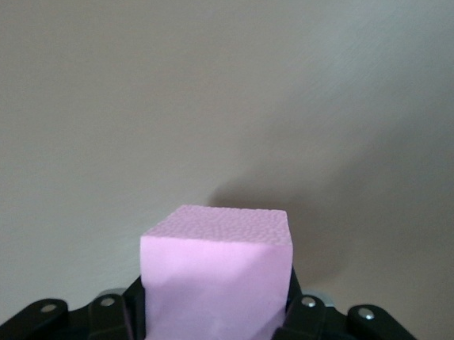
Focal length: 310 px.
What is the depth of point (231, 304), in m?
0.114
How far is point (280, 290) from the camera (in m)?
0.113
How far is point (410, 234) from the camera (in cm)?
19.4
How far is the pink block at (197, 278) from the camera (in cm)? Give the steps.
Physical size ≈ 5.6 cm
Endpoints: (142, 278), (289, 278)
Apparent size = 289 - 142 = 147 px
Distance = focal length × physical size / apparent size = 310 × 5.6 / 147 = 11.8 cm
